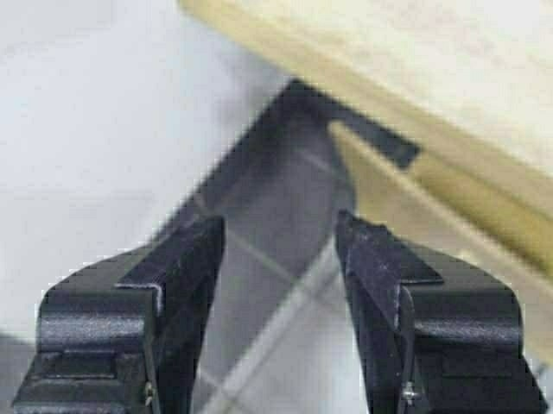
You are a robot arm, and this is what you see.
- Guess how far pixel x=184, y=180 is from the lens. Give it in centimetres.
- 112.4 centimetres
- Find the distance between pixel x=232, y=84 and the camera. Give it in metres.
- 1.051 metres
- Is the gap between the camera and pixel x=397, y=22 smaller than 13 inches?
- no
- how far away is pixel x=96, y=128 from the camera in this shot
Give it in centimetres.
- 80.8 centimetres
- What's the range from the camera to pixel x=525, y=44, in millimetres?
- 670 millimetres
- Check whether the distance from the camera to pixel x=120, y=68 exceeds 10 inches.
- yes
